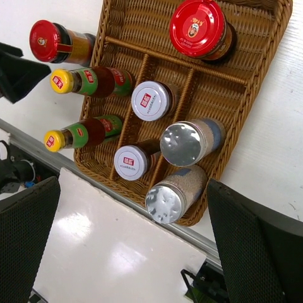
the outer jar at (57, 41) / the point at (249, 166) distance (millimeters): 389
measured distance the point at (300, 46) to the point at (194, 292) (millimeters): 509
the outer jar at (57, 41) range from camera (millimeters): 398
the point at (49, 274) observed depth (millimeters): 757
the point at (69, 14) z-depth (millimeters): 529
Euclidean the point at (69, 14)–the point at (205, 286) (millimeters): 654
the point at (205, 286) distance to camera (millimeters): 523
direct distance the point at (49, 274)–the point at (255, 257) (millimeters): 837
